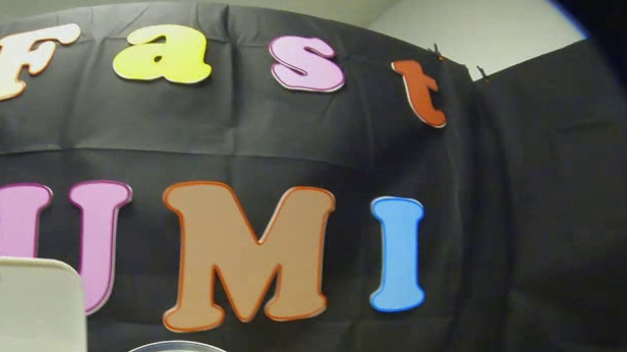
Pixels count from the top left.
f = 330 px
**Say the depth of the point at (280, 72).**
72.7 cm

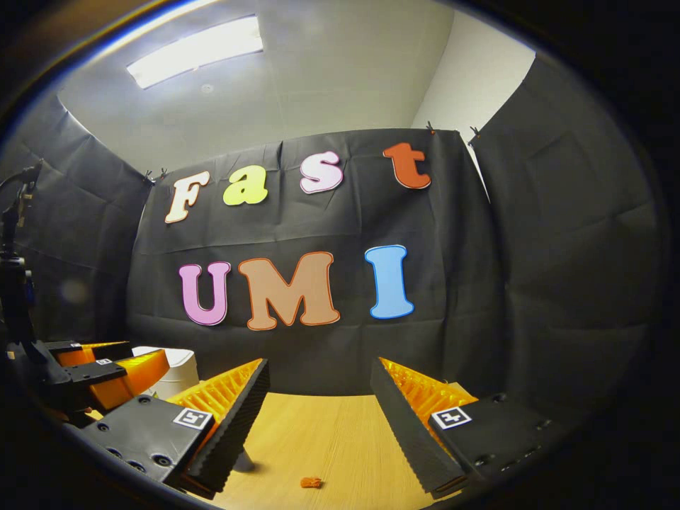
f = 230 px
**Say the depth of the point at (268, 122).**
186.9 cm

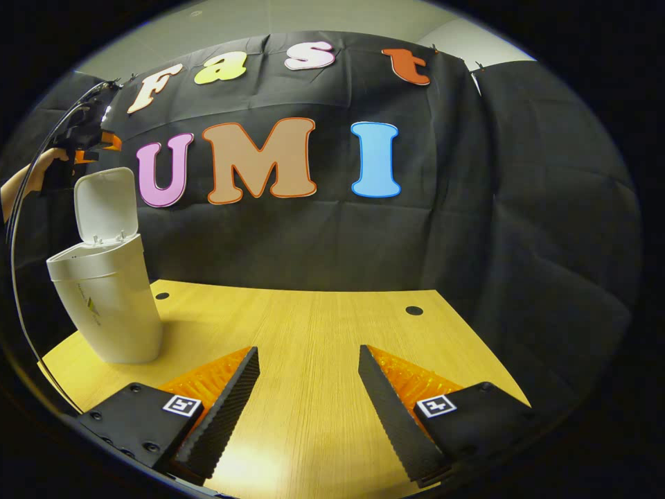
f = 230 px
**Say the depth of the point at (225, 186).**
62.8 cm

